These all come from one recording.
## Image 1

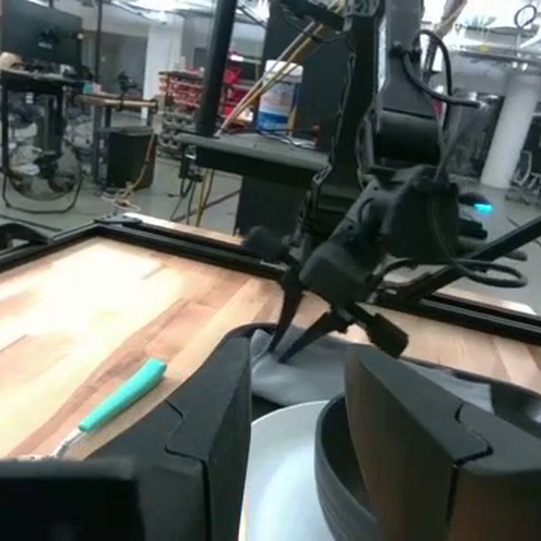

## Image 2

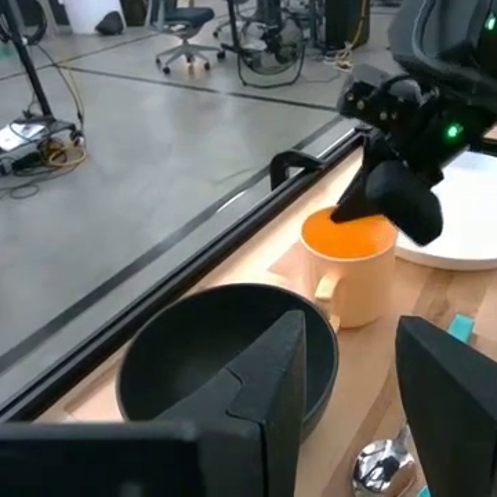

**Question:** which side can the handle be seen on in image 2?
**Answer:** Right.

